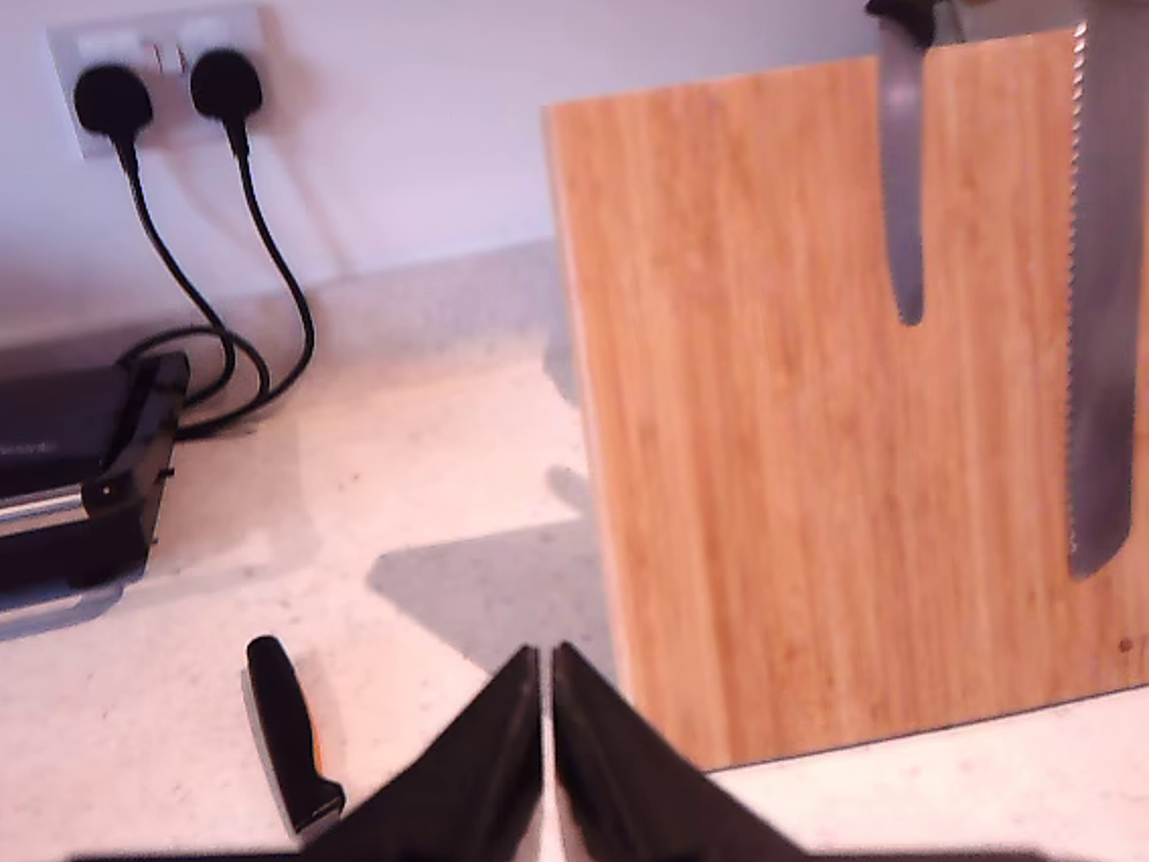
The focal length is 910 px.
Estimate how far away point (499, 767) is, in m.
0.09
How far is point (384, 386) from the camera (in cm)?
78.3
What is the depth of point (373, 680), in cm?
47.4
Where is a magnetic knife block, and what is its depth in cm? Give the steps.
Position in the image: (831, 481)
Edge pixels: (822, 66), (913, 731)
Size in the image = sqrt((913 - 822)^2 + (731 - 66)^2) = 671 px
Real size ≈ 27.1 cm
Depth = focal length * real size / size in the image = 910 * 27.1 / 671 = 36.8 cm
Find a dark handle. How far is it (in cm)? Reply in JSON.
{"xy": [309, 796], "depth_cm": 39.9}
